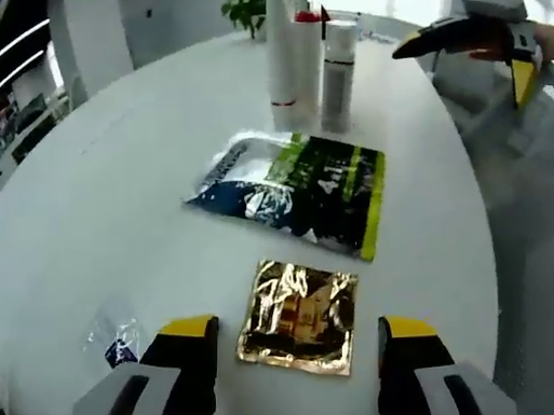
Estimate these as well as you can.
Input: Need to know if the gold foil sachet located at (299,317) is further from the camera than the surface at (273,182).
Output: no
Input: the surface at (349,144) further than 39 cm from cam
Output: no
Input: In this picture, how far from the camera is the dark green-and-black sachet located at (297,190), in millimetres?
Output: 182 mm.
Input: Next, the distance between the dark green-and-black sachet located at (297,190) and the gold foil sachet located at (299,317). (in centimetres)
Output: About 9.8 cm apart.
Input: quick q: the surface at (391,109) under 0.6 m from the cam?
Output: yes
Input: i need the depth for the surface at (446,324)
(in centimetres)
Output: Looks like 10.3 cm.
